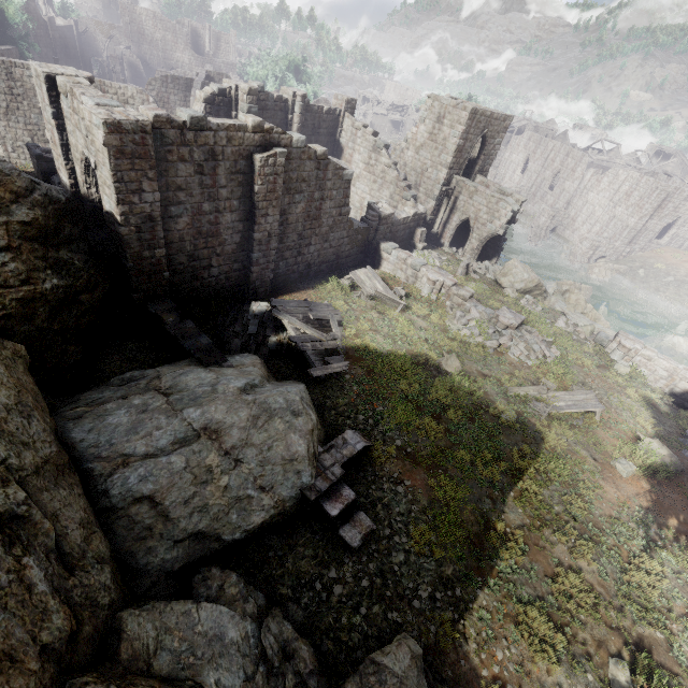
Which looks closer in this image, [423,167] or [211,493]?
[211,493]

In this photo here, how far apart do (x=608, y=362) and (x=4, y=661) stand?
23305 mm

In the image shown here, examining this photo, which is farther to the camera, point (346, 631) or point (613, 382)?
point (613, 382)

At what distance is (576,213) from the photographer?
46875 millimetres

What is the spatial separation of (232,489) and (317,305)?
9833 mm

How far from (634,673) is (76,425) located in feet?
45.9

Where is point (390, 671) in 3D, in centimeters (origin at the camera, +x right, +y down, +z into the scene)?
(82, 572, 601)

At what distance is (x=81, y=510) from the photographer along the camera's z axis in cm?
661

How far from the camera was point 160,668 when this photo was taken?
17.5 ft

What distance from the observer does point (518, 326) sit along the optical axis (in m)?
18.4

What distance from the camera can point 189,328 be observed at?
1232cm

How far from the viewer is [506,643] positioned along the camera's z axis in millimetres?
7645

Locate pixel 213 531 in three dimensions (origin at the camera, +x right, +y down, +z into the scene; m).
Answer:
(-2.98, 4.29, 7.86)

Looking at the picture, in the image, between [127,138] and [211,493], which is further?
[127,138]

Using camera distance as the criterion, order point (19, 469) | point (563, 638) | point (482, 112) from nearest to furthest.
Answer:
point (19, 469), point (563, 638), point (482, 112)

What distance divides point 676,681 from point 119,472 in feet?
43.8

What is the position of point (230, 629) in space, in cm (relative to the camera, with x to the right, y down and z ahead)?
(-206, 518, 624)

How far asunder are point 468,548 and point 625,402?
37.9 feet

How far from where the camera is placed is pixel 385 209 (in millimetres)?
21969

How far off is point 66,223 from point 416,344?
1394 cm

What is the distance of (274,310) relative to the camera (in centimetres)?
1378

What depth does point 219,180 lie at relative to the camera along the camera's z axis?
1278 cm

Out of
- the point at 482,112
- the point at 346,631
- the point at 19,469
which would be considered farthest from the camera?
the point at 482,112
